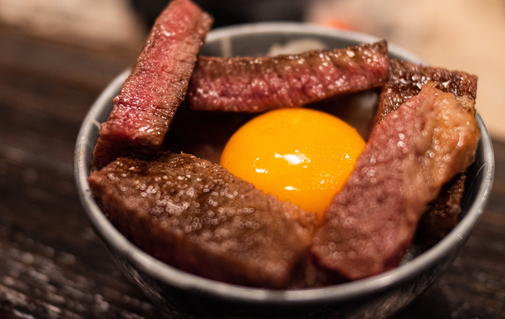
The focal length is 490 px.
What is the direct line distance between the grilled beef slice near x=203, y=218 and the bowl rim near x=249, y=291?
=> The actual distance between the grilled beef slice near x=203, y=218 and the bowl rim near x=249, y=291 is close to 2.6 cm.
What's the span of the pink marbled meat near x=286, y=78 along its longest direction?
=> The actual length of the pink marbled meat near x=286, y=78 is close to 7.1 cm.
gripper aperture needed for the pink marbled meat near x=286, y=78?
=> Measured across, the pink marbled meat near x=286, y=78 comes to 1.8 cm.
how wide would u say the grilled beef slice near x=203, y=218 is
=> For the grilled beef slice near x=203, y=218, the width is 2.8 cm.
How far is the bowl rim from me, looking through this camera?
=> Relative to the camera, the bowl rim sits at a depth of 11.2 cm.
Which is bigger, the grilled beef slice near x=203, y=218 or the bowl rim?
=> Physically, out of the grilled beef slice near x=203, y=218 and the bowl rim, the larger is the bowl rim.
